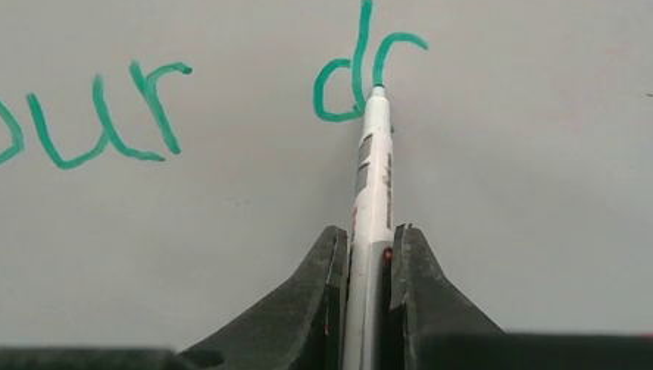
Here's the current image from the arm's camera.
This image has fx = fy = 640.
### I'm wondering how far the point at (375, 176) is from the point at (316, 156). [centimeters]
5.6

### Looking at this photo, would you say the point at (213, 18) is nearer to the camera than the point at (375, 176)? Answer yes or no.
No.

### whats closer to the camera the point at (316, 156) or the point at (380, 182)
point at (380, 182)

### Is the distance from the camera to the point at (405, 30) smaller than the distance from the camera to the point at (3, 320)? Answer yes or no.
Yes.

### I want to know how far the point at (494, 154) is from the camera. [centimeters]
21.8

